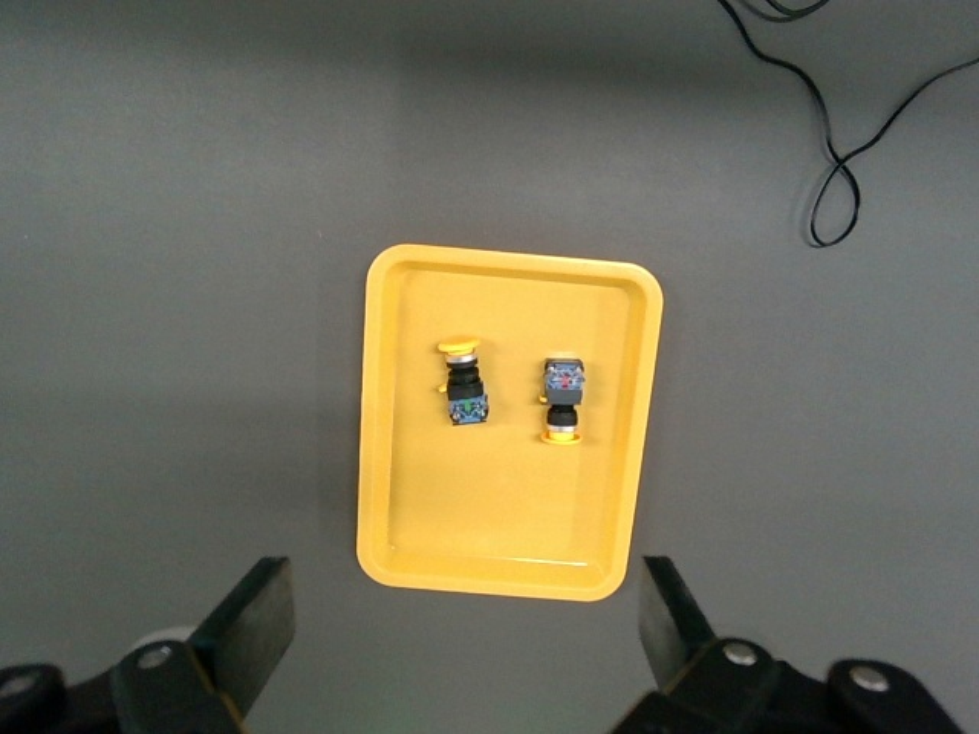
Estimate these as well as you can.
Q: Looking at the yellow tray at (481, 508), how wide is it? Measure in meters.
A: Approximately 0.261 m
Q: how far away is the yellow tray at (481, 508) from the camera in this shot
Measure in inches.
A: Approximately 23.5 in
